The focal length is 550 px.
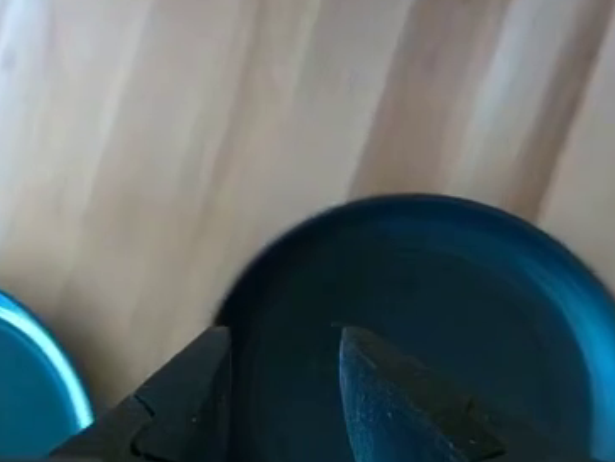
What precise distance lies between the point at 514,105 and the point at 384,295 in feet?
0.358

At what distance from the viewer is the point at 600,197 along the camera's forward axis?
26.9cm

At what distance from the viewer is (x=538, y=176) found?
273mm

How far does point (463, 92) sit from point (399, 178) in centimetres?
5.1

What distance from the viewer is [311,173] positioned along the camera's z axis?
0.285 meters

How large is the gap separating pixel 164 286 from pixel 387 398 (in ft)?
0.751

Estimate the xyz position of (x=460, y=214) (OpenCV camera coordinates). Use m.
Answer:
(0.067, -0.007, 0.255)

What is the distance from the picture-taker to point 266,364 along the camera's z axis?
0.892 feet

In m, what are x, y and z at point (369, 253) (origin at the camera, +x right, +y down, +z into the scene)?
(0.029, 0.011, 0.268)

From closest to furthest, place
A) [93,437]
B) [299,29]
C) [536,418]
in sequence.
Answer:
[93,437] → [536,418] → [299,29]

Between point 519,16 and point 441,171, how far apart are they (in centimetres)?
8.1

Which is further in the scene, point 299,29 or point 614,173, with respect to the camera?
point 299,29

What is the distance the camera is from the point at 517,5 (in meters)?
0.278

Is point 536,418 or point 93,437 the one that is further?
point 536,418

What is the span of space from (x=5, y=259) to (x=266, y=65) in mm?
186

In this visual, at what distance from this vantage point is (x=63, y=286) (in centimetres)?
29.7

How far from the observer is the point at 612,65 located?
0.272 metres

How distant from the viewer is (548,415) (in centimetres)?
25.9

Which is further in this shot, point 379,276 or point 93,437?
point 379,276

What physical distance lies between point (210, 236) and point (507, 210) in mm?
148

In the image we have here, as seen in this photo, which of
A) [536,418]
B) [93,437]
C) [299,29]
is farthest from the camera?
[299,29]

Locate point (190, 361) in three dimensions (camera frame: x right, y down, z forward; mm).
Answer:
(-19, 20, 84)

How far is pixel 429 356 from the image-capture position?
268 mm
